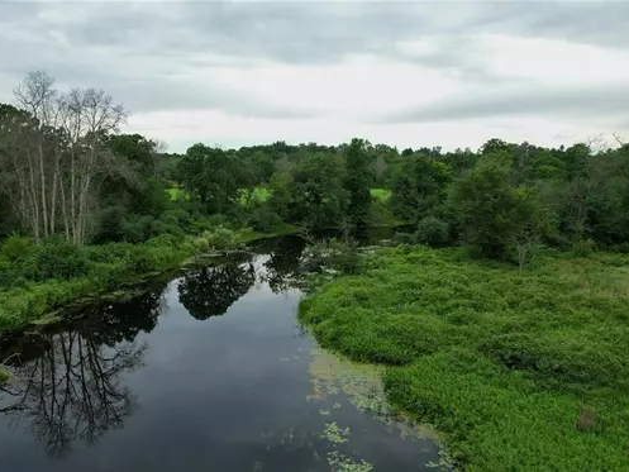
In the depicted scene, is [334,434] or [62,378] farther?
[62,378]

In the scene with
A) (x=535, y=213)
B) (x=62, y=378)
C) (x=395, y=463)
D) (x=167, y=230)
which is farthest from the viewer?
(x=167, y=230)

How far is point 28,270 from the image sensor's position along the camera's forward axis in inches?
1238

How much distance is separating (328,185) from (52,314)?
4765cm

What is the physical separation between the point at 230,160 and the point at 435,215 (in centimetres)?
2751

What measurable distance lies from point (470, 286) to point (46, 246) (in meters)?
27.3

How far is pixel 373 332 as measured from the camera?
2401 cm

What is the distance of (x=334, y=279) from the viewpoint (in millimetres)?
37135

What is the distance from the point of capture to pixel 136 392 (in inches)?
804

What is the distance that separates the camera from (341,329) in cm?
2521

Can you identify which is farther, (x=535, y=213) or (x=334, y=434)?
(x=535, y=213)

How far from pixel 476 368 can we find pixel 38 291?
24.0m

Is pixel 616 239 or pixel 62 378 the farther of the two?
pixel 616 239

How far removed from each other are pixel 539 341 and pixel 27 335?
23980 millimetres

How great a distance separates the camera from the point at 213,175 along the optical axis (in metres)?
65.9

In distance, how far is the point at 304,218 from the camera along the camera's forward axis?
7388 cm

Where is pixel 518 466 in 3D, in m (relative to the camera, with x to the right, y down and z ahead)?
(5.34, 6.05, 13.90)

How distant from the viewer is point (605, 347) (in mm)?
20771

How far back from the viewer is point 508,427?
1575 cm

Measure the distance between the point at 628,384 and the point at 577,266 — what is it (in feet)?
72.2

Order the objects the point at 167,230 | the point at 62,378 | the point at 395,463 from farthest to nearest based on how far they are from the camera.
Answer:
1. the point at 167,230
2. the point at 62,378
3. the point at 395,463

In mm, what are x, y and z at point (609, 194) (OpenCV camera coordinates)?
(29336, -4162, 53140)

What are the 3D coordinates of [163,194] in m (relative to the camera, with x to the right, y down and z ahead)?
(-17.21, -4.77, 58.59)
